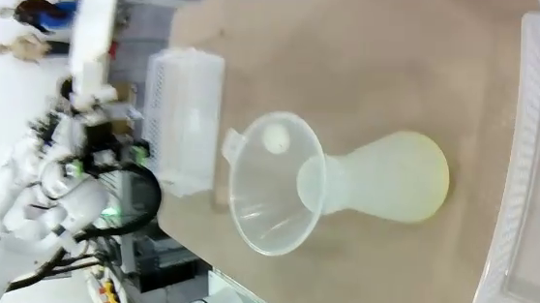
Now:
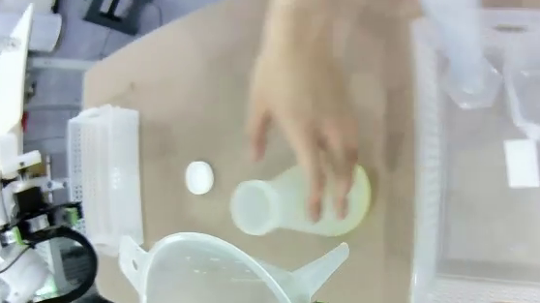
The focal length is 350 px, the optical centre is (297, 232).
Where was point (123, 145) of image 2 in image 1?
[205, 90]
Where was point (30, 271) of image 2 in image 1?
[90, 199]
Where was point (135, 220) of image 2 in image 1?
[206, 165]
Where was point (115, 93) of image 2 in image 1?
[204, 36]
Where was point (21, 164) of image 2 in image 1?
[96, 100]
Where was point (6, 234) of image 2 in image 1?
[66, 166]
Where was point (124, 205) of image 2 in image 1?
[197, 149]
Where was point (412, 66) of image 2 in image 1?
[518, 63]
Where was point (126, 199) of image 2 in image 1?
[200, 144]
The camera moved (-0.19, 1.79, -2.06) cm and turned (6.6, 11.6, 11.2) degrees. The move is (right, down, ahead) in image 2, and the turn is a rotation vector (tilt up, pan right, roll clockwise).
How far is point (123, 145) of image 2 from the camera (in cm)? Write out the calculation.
Match in image 1: (205, 90)
Lens distortion: too large to triangulate
Estimated depth ≈ 59.2 cm
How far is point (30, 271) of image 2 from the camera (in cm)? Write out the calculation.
Match in image 1: (90, 199)
Lens distortion: too large to triangulate
Estimated depth ≈ 54.3 cm
